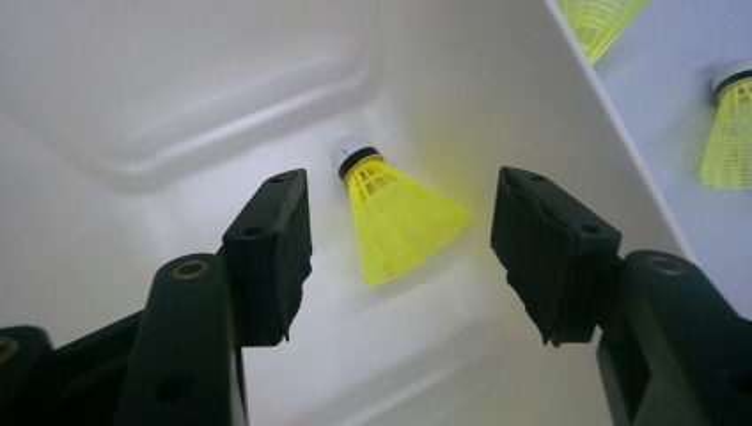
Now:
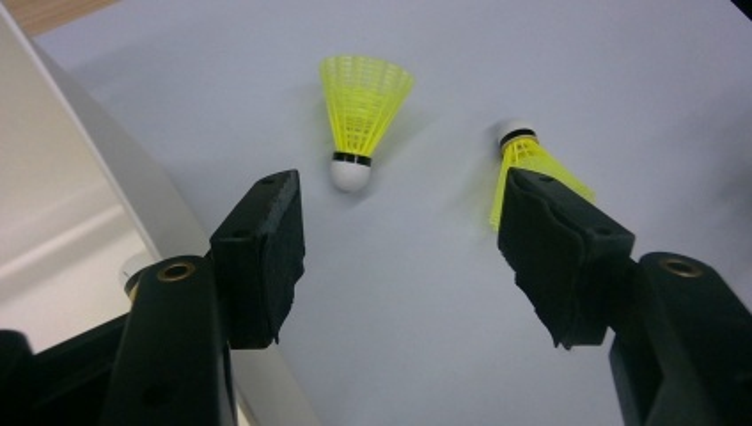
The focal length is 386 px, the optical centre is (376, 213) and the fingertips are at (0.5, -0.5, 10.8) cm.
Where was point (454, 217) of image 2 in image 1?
[653, 157]
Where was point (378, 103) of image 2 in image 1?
[619, 15]
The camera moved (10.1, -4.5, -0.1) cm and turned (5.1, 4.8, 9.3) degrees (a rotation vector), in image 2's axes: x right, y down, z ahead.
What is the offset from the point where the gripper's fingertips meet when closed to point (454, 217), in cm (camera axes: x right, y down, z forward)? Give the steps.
In image 1: (653, 157)
Lens distortion: small
Without the rotation = (653, 157) rotated by (-5.1, -4.8, -9.3) degrees = (595, 155)
Disparity in x = 595 - 454 = 141 px
Pixels from centre = 595 - 376 = 219 px
Depth = (focal length · move right - pixels from centre · move ahead) / disparity = (386 · 10.1 - 219 · (-0.1)) / 141 = (3898.6 - (-21.9)) / 141 = 3920.5 / 141 = 27.8 cm
Right of the camera = (x - centre x) · depth / focal length = (454 - 376) · 27.8 / 386 = 5.6 cm
Down from the camera = (y - centre y) · depth / focal length = (217 - 213) · 27.8 / 386 = 0.3 cm
Offset = (right, down, depth) - fingertips = (5.6, 0.3, 27.8) - (0.5, -0.5, 10.8) = (5.1, 0.8, 17.0) cm
Is that point where the fingertips would close? no
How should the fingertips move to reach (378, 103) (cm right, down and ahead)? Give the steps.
In image 1: (619, 15)
Lens distortion: small
Without the rotation = (619, 15) rotated by (-5.1, -4.8, -9.3) degrees = (538, 33)
Disparity in x = 538 - 378 = 160 px
Pixels from centre = 538 - 376 = 162 px
Depth = (focal length · move right - pixels from centre · move ahead) / disparity = (386 · 10.1 - 162 · (-0.1)) / 160 = (3898.6 - (-16.2)) / 160 = 3914.8 / 160 = 24.5 cm
Right of the camera = (x - centre x) · depth / focal length = (378 - 376) · 24.5 / 386 = 0.1 cm
Down from the camera = (y - centre y) · depth / focal length = (103 - 213) · 24.5 / 386 = -7.0 cm
Offset = (right, down, depth) - fingertips = (0.1, -7.0, 24.5) - (0.5, -0.5, 10.8) = (-0.4, -6.5, 13.7) cm
Is that point where the fingertips would close? no
